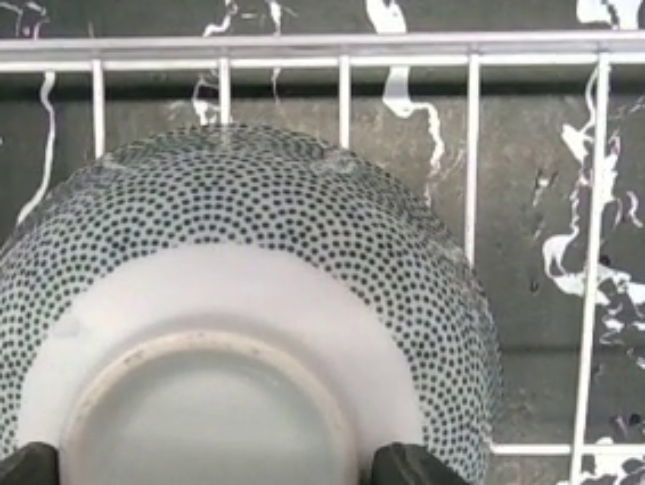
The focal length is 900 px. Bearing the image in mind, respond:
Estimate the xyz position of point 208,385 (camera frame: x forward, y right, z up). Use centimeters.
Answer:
(13.5, -1.7, -2.2)

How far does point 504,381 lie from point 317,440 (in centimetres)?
11.7

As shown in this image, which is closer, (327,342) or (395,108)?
(327,342)

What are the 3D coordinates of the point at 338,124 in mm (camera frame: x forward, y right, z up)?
(238, 4, 30)

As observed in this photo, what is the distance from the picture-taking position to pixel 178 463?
135 mm

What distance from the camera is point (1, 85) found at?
0.772 feet

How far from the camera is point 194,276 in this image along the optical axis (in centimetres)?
14.1

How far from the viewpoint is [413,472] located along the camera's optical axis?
0.405 ft

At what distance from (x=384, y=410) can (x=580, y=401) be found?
11.2cm

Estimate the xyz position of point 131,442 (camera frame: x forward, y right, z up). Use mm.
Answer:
(134, -29, -31)

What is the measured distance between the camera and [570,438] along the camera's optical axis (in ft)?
0.799

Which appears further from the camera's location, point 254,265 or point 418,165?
point 418,165

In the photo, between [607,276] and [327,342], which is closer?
[327,342]

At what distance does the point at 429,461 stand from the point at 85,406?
0.172 ft

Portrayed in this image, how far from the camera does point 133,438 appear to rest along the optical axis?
13.4 cm

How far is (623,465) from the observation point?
0.801 ft

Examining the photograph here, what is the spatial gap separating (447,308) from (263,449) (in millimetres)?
42

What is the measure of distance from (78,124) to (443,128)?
0.095 m

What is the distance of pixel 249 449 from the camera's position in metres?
0.135

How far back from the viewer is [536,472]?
0.799ft

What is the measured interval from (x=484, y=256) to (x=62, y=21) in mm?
125
